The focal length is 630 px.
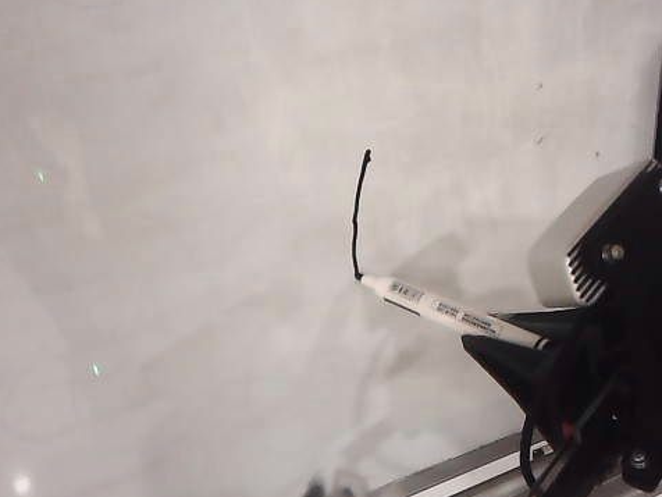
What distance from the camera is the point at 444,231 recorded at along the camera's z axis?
15.66 inches

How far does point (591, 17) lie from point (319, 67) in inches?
7.01

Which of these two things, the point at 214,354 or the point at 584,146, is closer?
the point at 214,354

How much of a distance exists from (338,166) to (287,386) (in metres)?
0.14

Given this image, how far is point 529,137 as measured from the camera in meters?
0.39

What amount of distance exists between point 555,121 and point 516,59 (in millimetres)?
53

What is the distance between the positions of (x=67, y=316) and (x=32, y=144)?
0.294ft

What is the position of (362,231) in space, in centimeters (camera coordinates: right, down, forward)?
(1.9, -1.0, 37.7)

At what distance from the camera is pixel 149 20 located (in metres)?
0.30

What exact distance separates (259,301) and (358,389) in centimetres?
9.9

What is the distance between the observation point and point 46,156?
305mm

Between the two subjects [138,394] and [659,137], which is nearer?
[138,394]

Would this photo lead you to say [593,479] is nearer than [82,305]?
Yes

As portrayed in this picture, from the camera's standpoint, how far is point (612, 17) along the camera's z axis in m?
0.38

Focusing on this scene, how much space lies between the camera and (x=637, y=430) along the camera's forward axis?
0.24m

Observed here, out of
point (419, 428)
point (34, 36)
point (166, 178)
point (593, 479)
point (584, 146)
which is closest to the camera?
point (593, 479)

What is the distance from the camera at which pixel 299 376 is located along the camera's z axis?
0.40m

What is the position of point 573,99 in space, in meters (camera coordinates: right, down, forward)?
(0.156, -0.096, 0.395)

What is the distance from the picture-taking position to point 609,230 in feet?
0.70

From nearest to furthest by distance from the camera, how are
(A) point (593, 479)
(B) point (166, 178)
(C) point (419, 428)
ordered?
(A) point (593, 479) → (B) point (166, 178) → (C) point (419, 428)

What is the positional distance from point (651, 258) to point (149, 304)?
0.25 m

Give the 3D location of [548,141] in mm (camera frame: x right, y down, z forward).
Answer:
(141, -70, 400)

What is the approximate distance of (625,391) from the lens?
0.801ft
